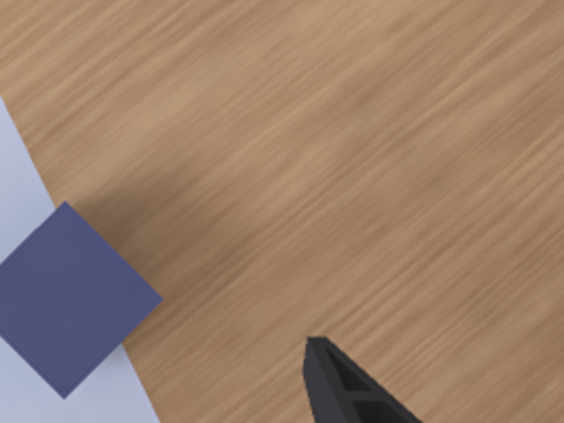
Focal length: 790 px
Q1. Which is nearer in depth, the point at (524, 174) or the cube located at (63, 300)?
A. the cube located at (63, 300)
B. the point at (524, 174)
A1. A. the cube located at (63, 300)

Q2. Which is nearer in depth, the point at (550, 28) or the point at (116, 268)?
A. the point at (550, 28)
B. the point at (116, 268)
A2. B. the point at (116, 268)

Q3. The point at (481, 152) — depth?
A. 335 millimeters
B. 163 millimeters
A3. A. 335 millimeters

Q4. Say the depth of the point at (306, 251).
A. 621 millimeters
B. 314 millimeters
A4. B. 314 millimeters

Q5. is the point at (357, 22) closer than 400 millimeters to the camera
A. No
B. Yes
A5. B. Yes

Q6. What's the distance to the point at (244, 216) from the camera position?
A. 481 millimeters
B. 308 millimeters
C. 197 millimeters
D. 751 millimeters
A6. B. 308 millimeters

